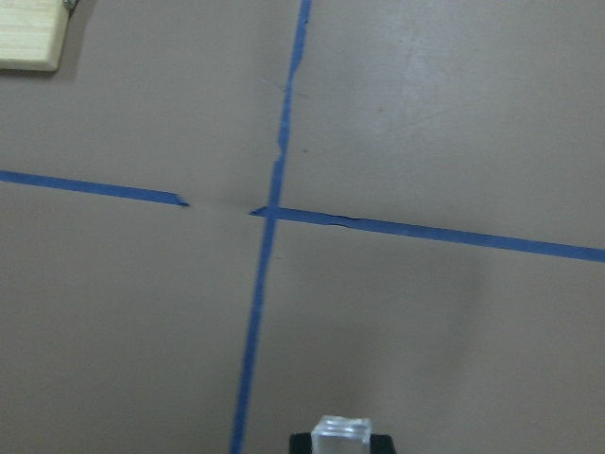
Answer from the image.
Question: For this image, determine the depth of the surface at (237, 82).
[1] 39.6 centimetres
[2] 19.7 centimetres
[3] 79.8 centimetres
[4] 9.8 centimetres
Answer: 1

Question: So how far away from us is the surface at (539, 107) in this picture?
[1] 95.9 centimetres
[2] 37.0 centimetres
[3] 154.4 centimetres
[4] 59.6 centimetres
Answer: 2

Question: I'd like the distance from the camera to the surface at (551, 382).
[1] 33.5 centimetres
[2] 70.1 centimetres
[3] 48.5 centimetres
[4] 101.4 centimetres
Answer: 1

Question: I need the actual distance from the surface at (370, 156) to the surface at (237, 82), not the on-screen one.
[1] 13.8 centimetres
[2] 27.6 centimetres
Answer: 1

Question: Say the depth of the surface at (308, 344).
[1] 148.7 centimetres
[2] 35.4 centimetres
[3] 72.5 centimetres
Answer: 2

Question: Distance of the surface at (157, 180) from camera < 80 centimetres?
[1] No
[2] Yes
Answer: 2

